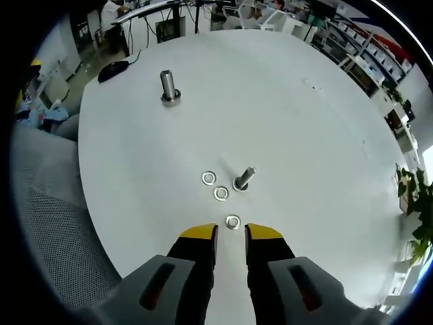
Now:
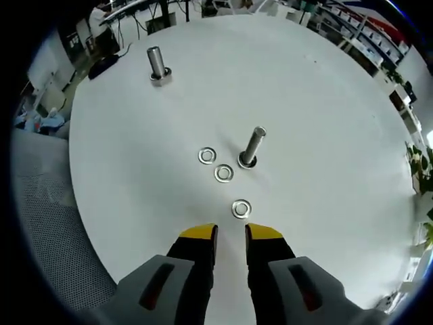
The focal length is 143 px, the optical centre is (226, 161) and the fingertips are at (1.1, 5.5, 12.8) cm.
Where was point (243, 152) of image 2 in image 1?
[238, 177]
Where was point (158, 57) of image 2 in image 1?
[170, 81]
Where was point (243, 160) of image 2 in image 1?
[237, 184]
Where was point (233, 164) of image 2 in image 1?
[229, 187]
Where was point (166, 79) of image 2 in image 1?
[176, 101]
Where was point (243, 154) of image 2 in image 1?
[238, 180]
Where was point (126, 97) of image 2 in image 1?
[137, 112]
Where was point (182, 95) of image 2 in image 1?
[189, 119]
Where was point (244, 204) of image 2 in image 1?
[235, 218]
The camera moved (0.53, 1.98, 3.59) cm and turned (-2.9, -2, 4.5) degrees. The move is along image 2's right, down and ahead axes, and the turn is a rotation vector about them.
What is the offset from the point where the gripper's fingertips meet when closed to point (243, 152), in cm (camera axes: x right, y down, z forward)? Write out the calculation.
In image 1: (238, 177)
Lens distortion: small
Corrected for the turn = (238, 177) rotated by (2.9, 2, -4.5) degrees = (244, 169)
Disparity in y = 169 - 152 = 17 px
Pixels from centre = 169 - 161 = 8 px
Depth = (focal length * move down - pixels from centre * move ahead) / disparity = (143 * 1.98 - 8 * 3.59) / 17 = (283.14 - 28.72) / 17 = 254.42 / 17 = 15.0 cm
Right of the camera = (x - centre x) * depth / focal length = (243 - 226) * 15.0 / 143 = 1.8 cm
Down from the camera = (y - centre y) * depth / focal length = (152 - 161) * 15.0 / 143 = -0.9 cm
From the fingertips = (right, down, depth) - fingertips = (1.8, -0.9, 15.0) - (1.1, 5.5, 12.8) = (0.7, -6.4, 2.2) cm
Between the fingers? no
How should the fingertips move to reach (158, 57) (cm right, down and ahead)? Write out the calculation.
In image 1: (170, 81)
Lens distortion: too large to triangulate
Depth ~ 14.7 cm
Right of the camera ~ -9.8 cm
Down from the camera ~ -15.0 cm
From the fingertips = (right, down, depth) - fingertips = (-9.8, -15.0, 14.7) - (1.1, 5.5, 12.8) = (-10.9, -20.5, 1.9) cm
Between the fingers? no
